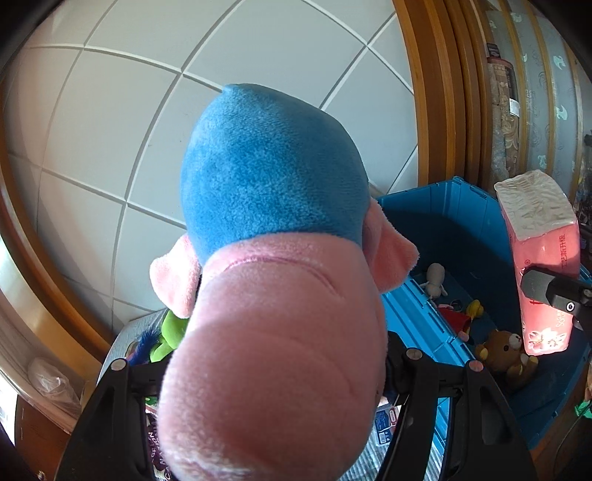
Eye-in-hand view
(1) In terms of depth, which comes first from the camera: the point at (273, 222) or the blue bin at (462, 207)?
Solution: The point at (273, 222)
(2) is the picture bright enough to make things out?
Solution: yes, it's lit well enough to see most things clearly, though some edges and corners are dark.
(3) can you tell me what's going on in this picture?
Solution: a pink and blue plush fills the middle of the view between black gripper fingers, with a blue bin of toys behind it and another gripper holding a pink package on the right.
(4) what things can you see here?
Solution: a big pink and blue plush, a blue bin with toys in it, a pink package, black gripper parts and a padded white wall.
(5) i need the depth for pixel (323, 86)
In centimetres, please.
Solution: 53.2 cm
